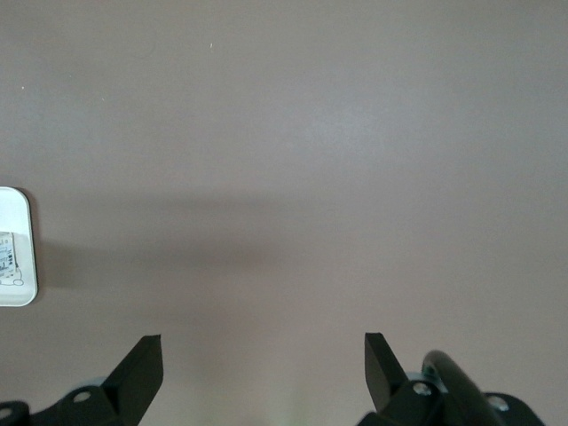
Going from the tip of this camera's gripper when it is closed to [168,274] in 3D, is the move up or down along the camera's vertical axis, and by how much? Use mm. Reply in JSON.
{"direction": "down", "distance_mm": 50}

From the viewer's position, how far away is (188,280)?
627mm

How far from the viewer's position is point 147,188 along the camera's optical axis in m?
0.600

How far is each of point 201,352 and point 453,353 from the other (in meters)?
0.481

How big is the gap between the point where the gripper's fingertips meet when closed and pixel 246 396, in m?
0.587

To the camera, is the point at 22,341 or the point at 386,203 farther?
the point at 22,341

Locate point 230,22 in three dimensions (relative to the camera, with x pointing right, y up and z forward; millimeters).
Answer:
(-91, 312, 554)

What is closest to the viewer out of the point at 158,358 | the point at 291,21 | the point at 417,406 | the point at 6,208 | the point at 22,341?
the point at 417,406

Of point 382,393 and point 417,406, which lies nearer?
point 417,406

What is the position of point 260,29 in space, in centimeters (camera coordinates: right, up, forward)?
(-4.2, 30.1, 55.6)

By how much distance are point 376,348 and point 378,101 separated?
516 mm

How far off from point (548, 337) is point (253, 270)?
22.36 inches

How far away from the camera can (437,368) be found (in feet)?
0.364

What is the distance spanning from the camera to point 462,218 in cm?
60.4

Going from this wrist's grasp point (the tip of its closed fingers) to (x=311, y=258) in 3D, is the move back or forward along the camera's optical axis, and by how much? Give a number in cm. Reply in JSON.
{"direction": "forward", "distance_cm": 45.5}

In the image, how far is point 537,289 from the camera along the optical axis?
625mm

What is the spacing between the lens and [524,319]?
2.082 ft

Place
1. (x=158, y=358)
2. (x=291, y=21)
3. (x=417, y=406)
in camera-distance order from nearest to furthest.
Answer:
(x=417, y=406) < (x=158, y=358) < (x=291, y=21)

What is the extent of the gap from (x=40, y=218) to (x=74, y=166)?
118 mm

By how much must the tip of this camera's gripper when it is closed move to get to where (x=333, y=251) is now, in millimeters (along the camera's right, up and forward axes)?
(95, -7, 452)

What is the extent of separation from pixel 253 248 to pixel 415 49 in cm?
43.3

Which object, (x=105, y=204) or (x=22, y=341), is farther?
(x=22, y=341)

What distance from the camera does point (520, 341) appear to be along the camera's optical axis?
0.642 meters

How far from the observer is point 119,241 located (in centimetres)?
61.6

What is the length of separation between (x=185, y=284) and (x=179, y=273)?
0.022 m

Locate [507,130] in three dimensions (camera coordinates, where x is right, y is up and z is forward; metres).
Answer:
(0.376, 0.142, 0.578)

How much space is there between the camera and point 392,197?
599mm
